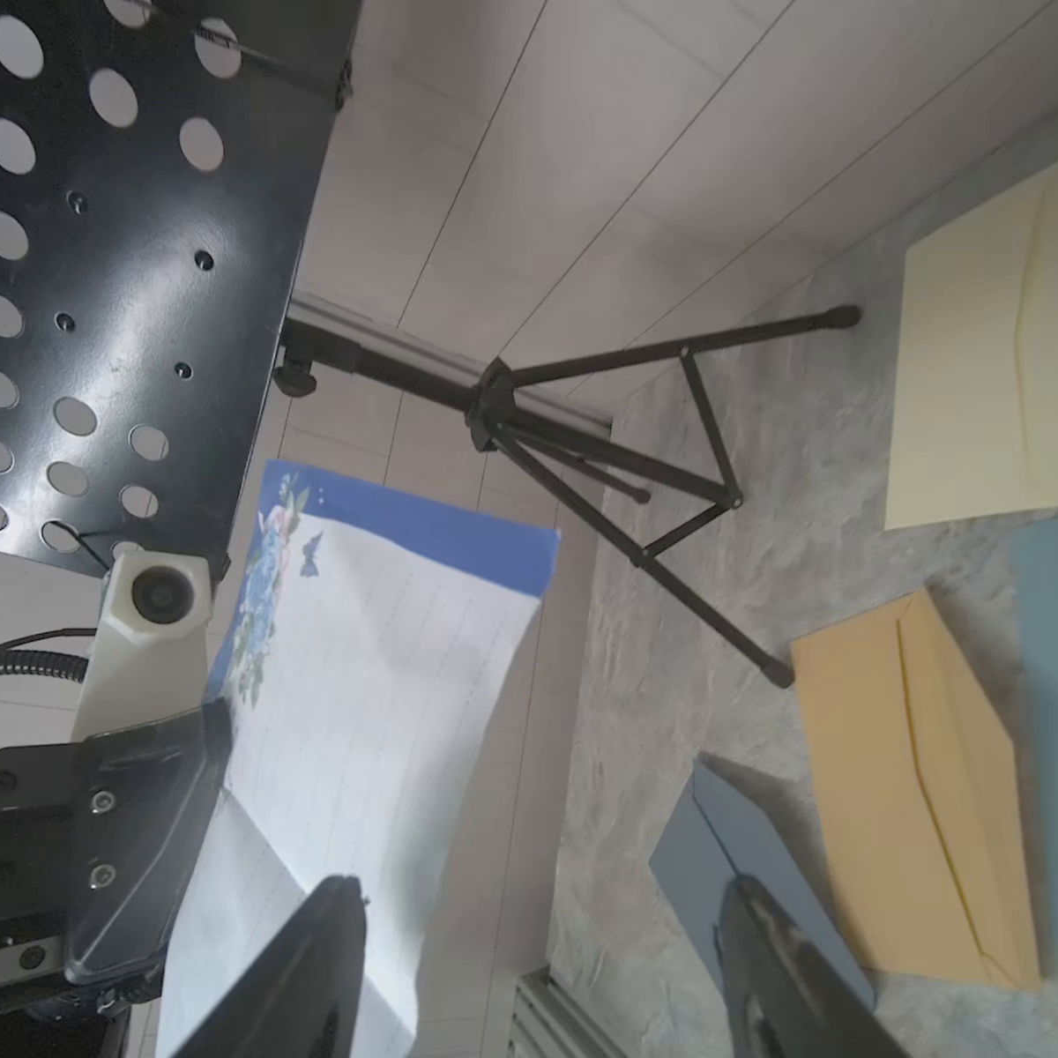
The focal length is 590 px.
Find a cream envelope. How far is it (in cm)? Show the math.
Pixel: (997, 339)
Endpoints: (990, 515), (1015, 184)
Size in the image = √((1015 − 990)² + (515 − 184)²) = 332 px
Actual size ≈ 22.1 cm
Depth = focal length × actual size ÷ size in the image = 590 × 22.1 ÷ 332 = 39.3 cm
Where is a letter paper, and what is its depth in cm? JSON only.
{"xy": [391, 641], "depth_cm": 12.3}
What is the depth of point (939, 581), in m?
0.406
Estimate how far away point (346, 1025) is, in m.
0.085
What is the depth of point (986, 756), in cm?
36.0
